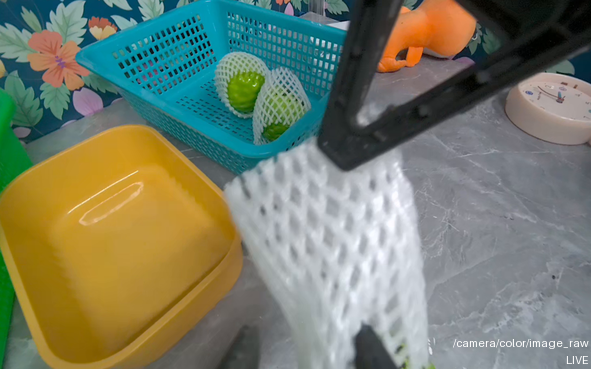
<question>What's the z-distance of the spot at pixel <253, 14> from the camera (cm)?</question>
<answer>45.9 cm</answer>
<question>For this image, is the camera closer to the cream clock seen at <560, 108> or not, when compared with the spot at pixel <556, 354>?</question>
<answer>Nope</answer>
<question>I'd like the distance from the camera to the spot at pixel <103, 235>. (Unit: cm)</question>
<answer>32.5 cm</answer>
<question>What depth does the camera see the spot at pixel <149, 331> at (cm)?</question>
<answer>20.9 cm</answer>
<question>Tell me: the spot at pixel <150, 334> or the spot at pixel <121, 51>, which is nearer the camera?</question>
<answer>The spot at pixel <150, 334></answer>
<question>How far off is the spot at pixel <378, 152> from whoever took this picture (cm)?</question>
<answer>7.9 cm</answer>
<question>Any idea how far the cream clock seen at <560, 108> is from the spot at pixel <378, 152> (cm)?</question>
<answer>47.8 cm</answer>
